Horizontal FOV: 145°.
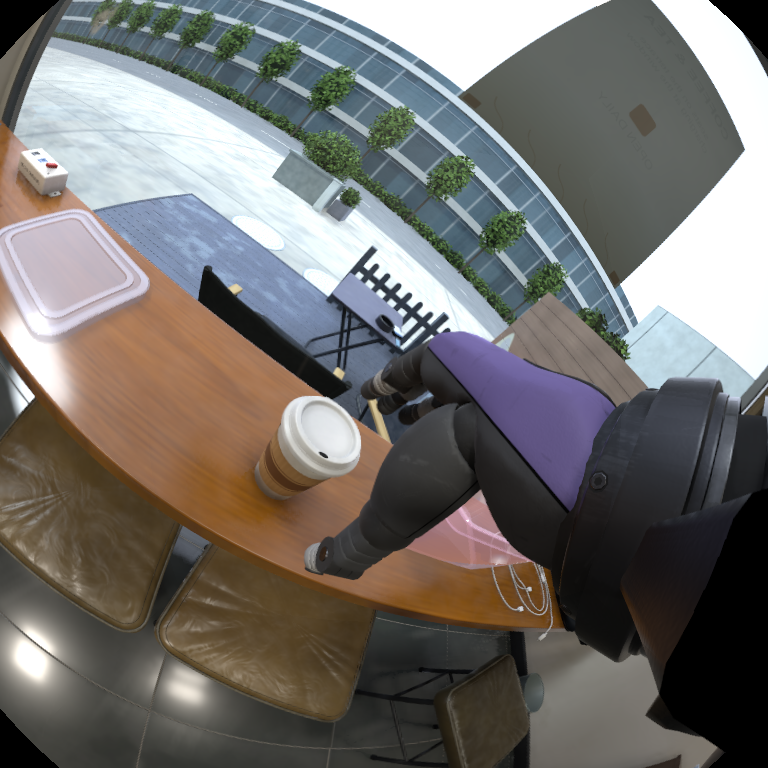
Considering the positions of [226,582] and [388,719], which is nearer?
[226,582]

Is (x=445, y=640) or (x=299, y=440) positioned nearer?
(x=299, y=440)

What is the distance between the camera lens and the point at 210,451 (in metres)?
0.30

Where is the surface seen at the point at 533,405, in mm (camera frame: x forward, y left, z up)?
(64, -34, -5)

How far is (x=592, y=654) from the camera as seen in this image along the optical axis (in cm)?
88.9

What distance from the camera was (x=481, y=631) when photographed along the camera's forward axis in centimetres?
126.6

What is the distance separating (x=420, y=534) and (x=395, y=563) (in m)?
0.35

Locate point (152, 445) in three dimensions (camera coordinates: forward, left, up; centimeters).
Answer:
(25.1, 24.5, -6.5)

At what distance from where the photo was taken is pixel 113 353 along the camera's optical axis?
0.26 meters

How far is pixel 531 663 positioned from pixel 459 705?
1227 mm

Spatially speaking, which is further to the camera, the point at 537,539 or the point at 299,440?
the point at 299,440

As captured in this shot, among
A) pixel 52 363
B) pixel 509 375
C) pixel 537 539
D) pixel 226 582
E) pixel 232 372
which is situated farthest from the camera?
pixel 226 582

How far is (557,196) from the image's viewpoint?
356 millimetres

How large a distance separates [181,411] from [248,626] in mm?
425

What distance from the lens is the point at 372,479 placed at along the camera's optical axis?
46.1 centimetres

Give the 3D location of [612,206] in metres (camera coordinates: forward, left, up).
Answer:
(0.343, -0.383, 0.297)

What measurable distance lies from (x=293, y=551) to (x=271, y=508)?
5.6cm

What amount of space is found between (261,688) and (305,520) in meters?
0.40

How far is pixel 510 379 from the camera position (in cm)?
7.5

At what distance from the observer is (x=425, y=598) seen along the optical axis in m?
0.36

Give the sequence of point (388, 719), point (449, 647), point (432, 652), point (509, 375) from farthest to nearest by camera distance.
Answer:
point (449, 647)
point (432, 652)
point (388, 719)
point (509, 375)

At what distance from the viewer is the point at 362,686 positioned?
2.391ft

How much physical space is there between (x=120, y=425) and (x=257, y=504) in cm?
17.8
